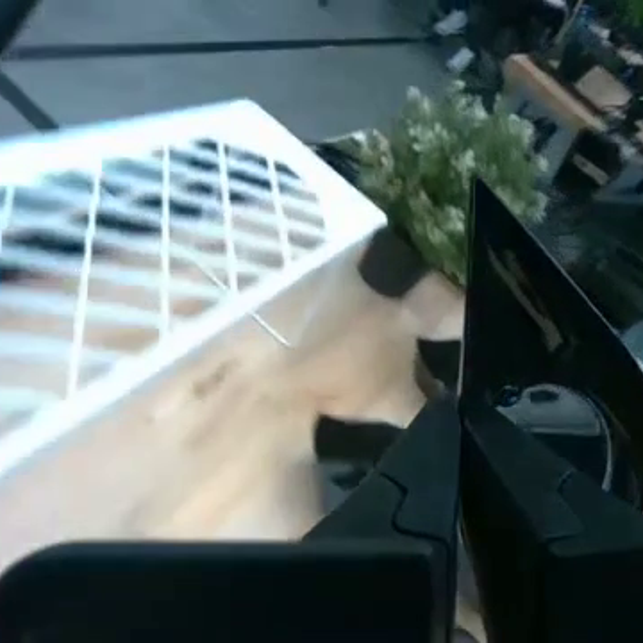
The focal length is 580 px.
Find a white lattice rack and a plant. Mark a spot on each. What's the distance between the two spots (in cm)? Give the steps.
White lattice rack: at (50, 259), depth ≈ 26.1 cm
Plant: at (450, 141), depth ≈ 48.8 cm
Difference across the image ≈ 23.6 cm
Depth difference = 48.8 - 26.1 = 22.7 cm
Distance = √(difference across the image² + depth difference²) = √(23.6² + 22.7²) = 32.7 cm
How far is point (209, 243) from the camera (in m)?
0.324
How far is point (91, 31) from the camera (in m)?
2.241
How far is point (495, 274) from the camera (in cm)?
11.6
